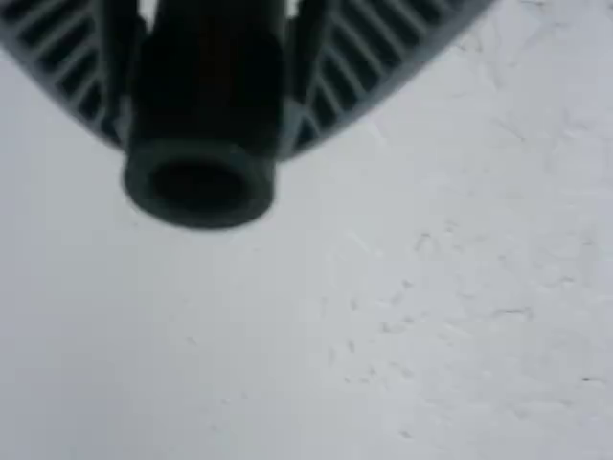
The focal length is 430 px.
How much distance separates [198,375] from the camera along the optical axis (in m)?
0.26

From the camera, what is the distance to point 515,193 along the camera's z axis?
0.860 feet

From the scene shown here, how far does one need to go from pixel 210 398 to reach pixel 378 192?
0.16 m

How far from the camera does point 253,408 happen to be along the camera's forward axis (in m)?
0.26

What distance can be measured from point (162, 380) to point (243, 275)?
0.259ft

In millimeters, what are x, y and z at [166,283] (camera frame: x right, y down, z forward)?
(-84, 38, 273)

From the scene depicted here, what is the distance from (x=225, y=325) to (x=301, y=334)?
0.05 metres

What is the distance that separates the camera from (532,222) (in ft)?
0.85

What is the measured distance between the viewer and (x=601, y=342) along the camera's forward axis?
0.25 metres

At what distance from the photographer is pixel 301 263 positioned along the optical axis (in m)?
0.27

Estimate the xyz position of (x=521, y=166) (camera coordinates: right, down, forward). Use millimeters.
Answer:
(132, -34, 262)

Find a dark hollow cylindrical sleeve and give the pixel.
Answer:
[199, 187]

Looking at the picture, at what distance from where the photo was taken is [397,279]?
0.878ft

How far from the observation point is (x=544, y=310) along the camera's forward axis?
0.26 m

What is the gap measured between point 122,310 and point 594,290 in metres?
0.28
